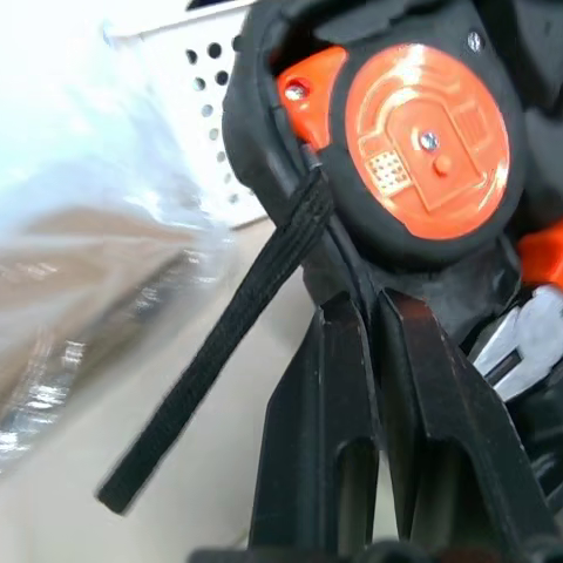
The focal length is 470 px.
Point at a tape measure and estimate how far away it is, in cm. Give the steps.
Pixel: (411, 116)
Endpoints: (369, 39), (473, 248)
Span in the image = √((473 - 369)² + (248 - 39)²) = 233 px
Actual span ≈ 5.4 cm
Depth = focal length · actual span / span in the image = 470 · 5.4 / 233 = 10.9 cm
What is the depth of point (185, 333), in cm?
25.5
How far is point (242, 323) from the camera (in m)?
0.09
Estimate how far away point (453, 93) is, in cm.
11.2
